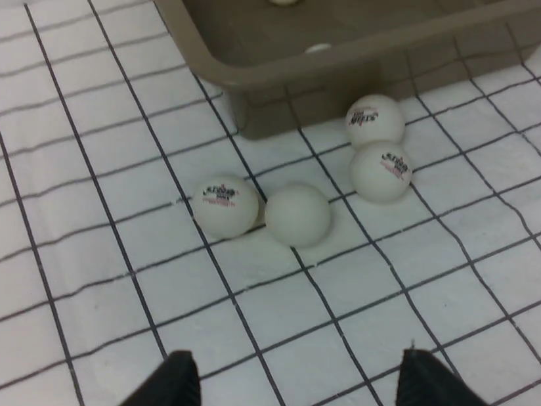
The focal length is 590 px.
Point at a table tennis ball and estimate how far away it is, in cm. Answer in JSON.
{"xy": [373, 117], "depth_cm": 38.1}
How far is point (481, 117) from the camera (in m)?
0.433
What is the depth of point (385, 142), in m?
0.368
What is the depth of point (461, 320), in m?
0.346
